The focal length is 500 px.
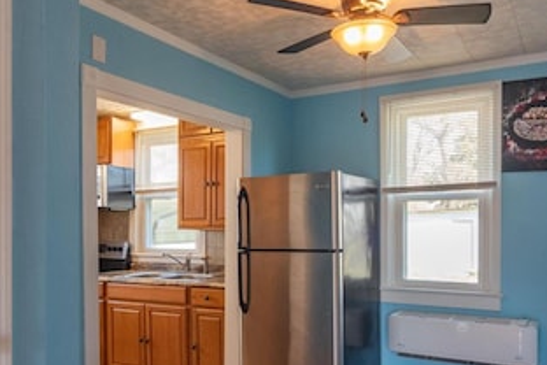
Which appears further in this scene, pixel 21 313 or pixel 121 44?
pixel 121 44

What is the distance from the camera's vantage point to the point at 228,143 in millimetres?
3677

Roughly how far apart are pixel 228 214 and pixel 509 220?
192 cm

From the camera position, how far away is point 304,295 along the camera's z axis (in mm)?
3175

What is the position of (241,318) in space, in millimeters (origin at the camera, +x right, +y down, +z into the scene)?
(-222, 951, 3425)

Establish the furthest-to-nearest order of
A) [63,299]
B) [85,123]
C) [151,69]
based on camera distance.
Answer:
[151,69] > [85,123] > [63,299]

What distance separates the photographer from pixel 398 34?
116 inches

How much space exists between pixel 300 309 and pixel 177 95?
5.01ft

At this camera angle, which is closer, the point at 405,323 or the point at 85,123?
the point at 85,123

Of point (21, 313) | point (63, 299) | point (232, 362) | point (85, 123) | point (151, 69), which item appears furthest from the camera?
point (232, 362)

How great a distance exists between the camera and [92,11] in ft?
8.53

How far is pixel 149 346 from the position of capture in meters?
3.96

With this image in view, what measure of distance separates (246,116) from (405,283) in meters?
1.69

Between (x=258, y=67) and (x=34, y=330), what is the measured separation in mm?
2619

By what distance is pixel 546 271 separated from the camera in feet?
10.4

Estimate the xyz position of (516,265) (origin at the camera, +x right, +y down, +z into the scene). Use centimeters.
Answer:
(162, 56, 326)

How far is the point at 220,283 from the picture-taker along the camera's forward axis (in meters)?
3.81

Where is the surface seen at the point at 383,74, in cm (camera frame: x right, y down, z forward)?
(81, -78, 377)

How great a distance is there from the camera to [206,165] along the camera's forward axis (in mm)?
4244

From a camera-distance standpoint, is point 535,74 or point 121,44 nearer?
point 121,44

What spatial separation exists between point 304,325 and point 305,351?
0.56 feet

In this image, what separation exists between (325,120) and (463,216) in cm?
132

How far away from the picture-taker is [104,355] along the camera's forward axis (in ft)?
13.7
